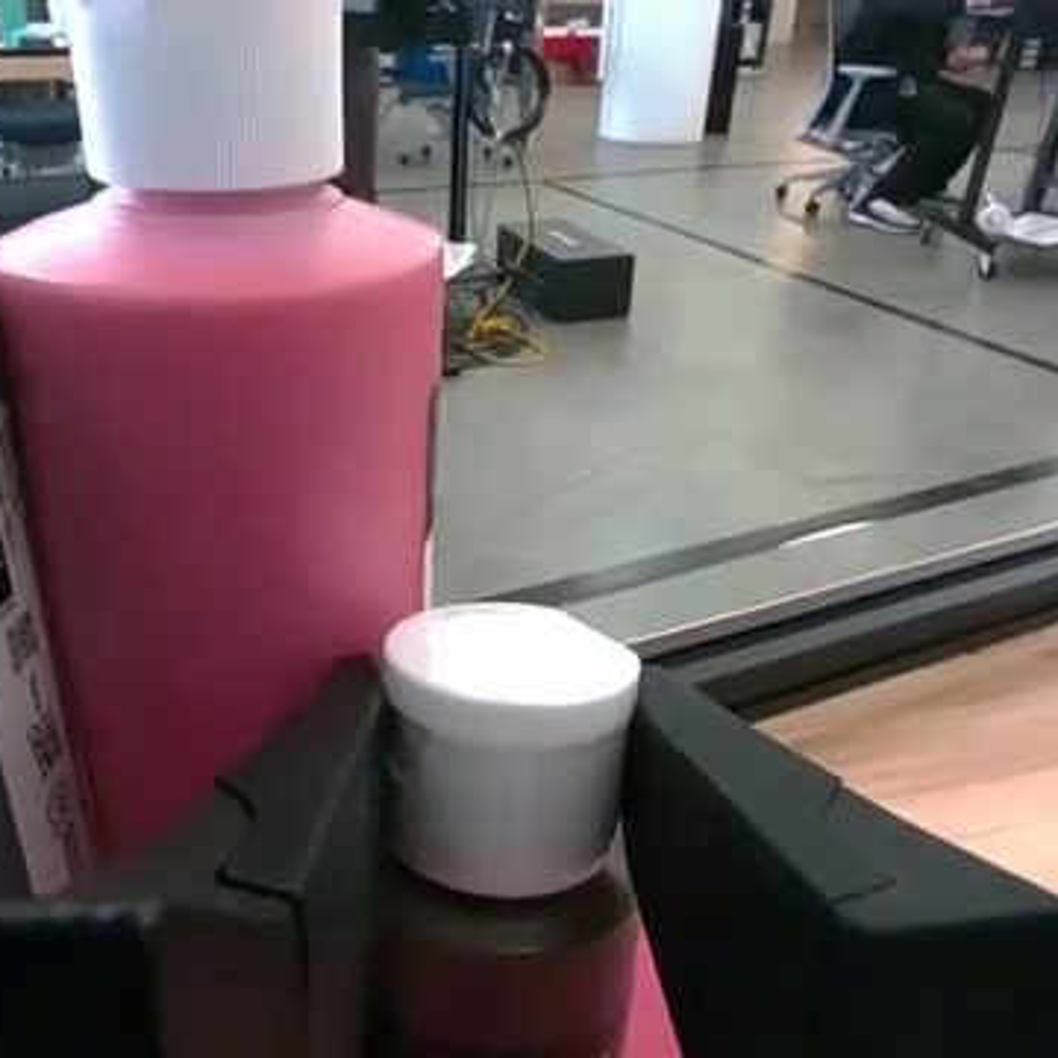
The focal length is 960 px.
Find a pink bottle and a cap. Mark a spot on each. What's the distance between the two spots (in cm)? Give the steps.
Pink bottle: pixel (221, 298), depth ≈ 8.5 cm
Cap: pixel (210, 74), depth ≈ 8.5 cm
Difference in the image plane ≈ 2.0 cm
Depth difference = 8.5 - 8.5 = 0.0 cm
Distance = √(difference in the image plane² + depth difference²) = √(2.0² + 0.0²) = 2.0 cm
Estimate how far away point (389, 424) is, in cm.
10.0
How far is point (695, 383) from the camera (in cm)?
266.7
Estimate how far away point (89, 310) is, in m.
0.083
